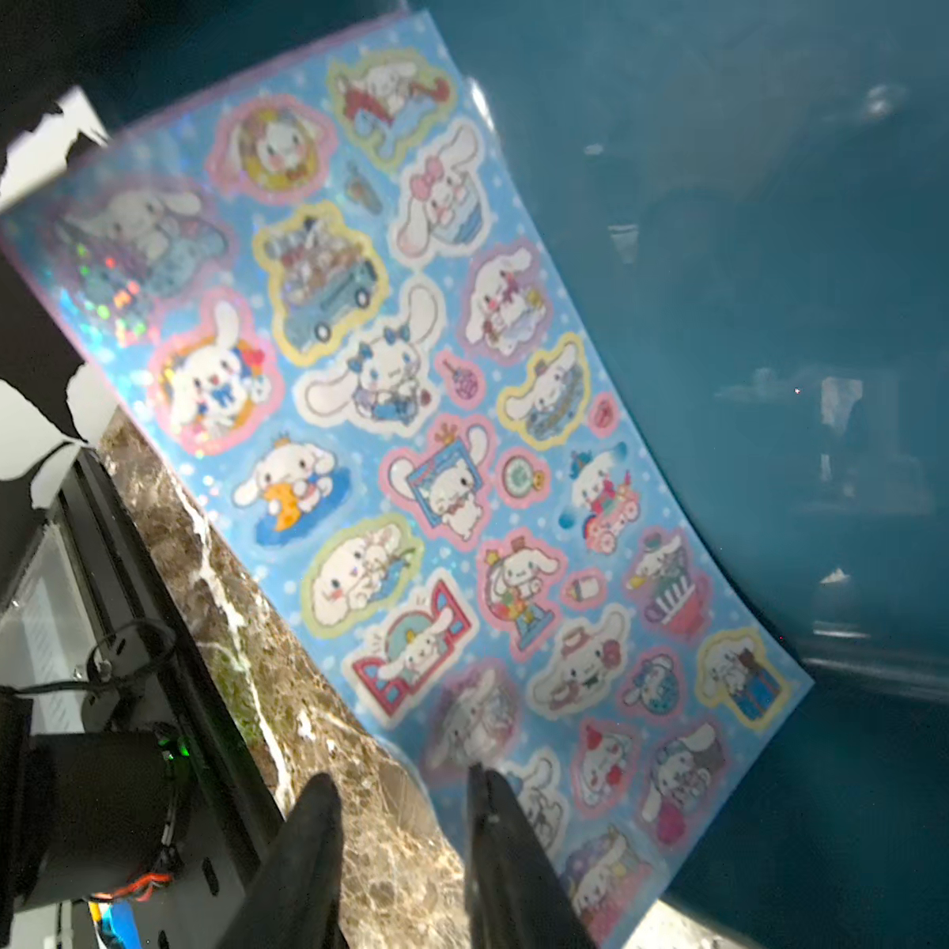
Prompt: Which direction along each gripper axis, and how far, to get the fingertips on the light-blue cartoon sticker sheet at <291, 265>?
Response: 1.9 centimetres to the left, 7.9 centimetres up, 3.5 centimetres forward.

